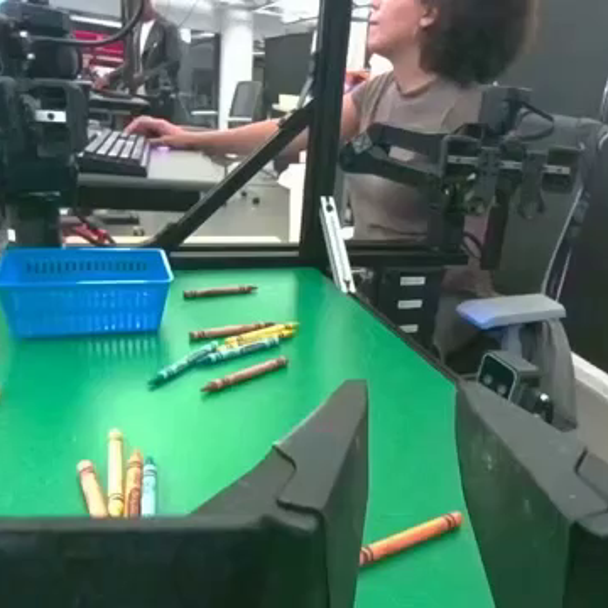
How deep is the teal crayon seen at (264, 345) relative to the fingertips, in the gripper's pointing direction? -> 39.7 cm
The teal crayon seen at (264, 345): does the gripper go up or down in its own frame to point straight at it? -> down
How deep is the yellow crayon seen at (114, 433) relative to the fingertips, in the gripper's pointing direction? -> 22.0 cm
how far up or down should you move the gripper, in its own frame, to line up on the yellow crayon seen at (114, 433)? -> down: 14.9 cm
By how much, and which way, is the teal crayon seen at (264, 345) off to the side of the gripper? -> left: 11.0 cm
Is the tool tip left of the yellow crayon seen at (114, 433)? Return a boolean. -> false
